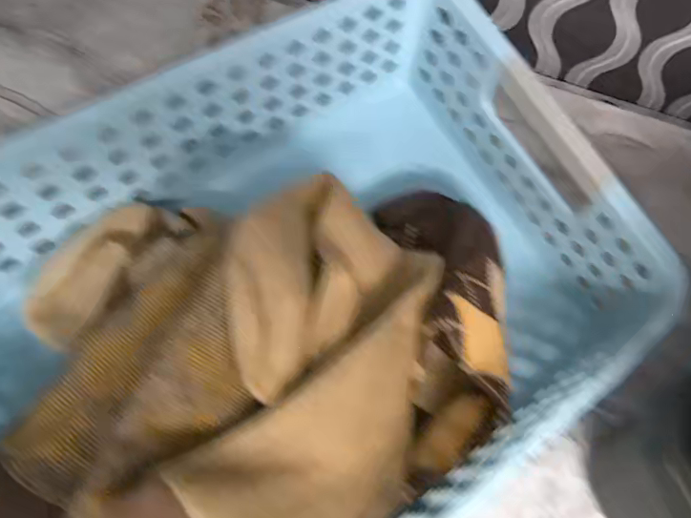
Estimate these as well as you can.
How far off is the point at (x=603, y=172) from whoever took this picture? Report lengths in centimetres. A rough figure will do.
about 30 cm
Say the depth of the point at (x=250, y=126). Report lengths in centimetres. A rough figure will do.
about 35 cm
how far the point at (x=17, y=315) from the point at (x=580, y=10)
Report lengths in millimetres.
about 347 mm
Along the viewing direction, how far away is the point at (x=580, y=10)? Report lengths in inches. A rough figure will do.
about 15 in
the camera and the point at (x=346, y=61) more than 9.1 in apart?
yes
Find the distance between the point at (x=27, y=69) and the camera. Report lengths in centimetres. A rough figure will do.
about 39 cm
